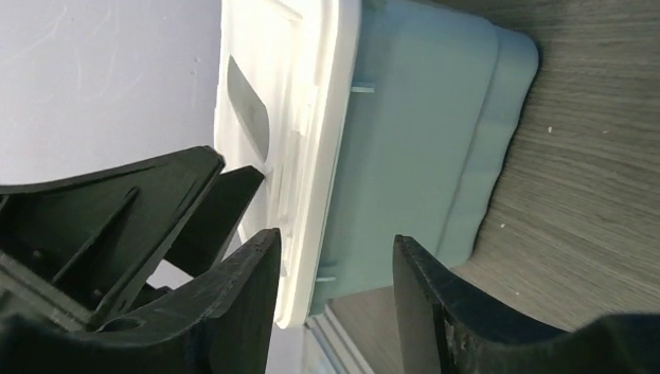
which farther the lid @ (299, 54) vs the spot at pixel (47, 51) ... The spot at pixel (47, 51).
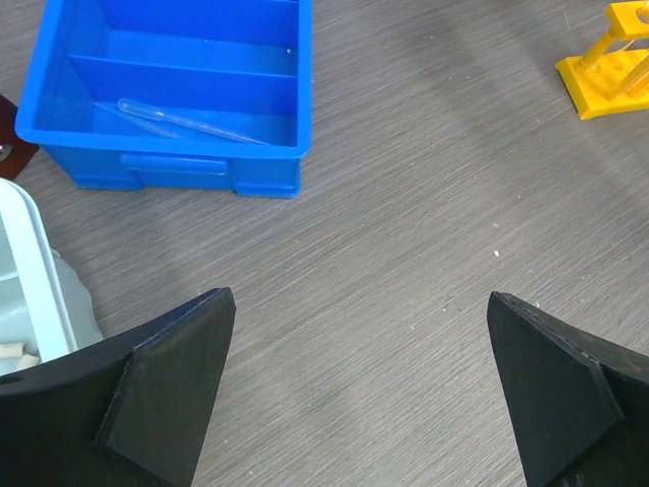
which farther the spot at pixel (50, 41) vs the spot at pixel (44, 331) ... The spot at pixel (50, 41).
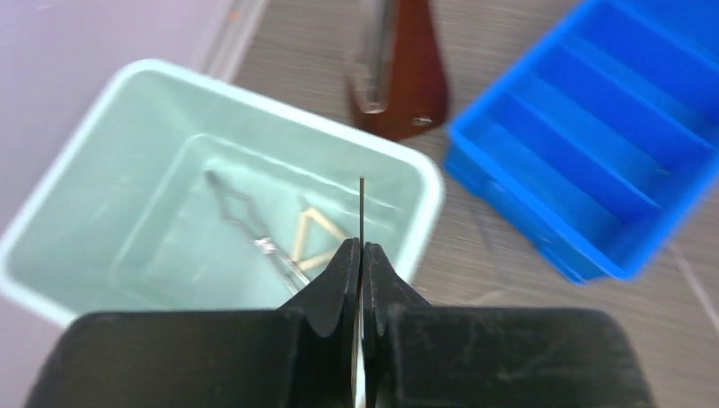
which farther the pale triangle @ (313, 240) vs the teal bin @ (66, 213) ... The pale triangle.
